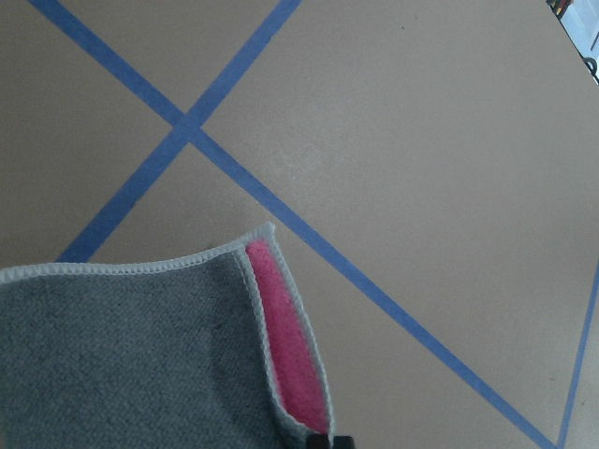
range delta the spot at x=437, y=392 minus the spot at x=29, y=171 (cm): 11.4
lens-to-spot at x=261, y=172 distance (cm): 24.7
the spot at x=29, y=171 to the spot at x=374, y=75 dist (cm): 22.4
3D dist the spot at x=537, y=371 to the spot at x=334, y=92 (cm): 28.5
